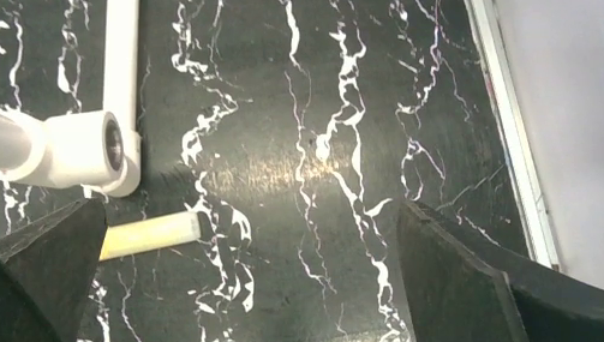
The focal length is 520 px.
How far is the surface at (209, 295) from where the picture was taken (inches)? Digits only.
16.0
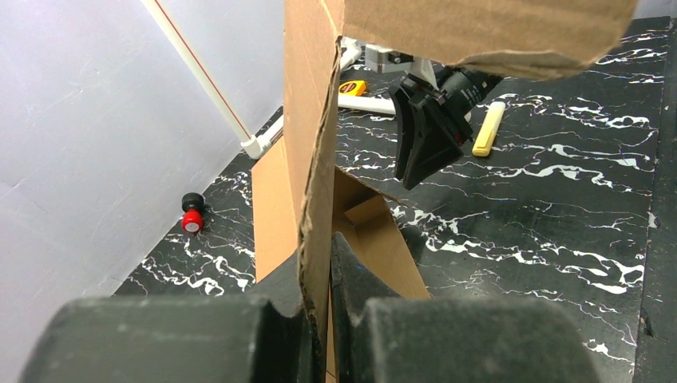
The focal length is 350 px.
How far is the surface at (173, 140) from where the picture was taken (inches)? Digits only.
26.3
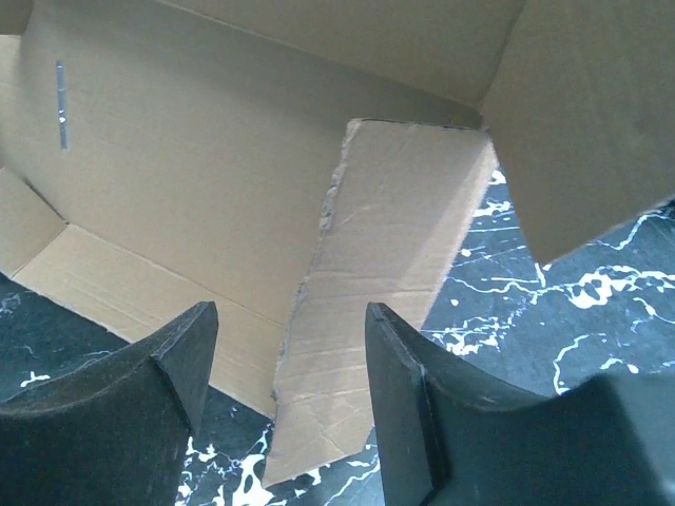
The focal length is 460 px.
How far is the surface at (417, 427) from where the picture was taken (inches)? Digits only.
3.2
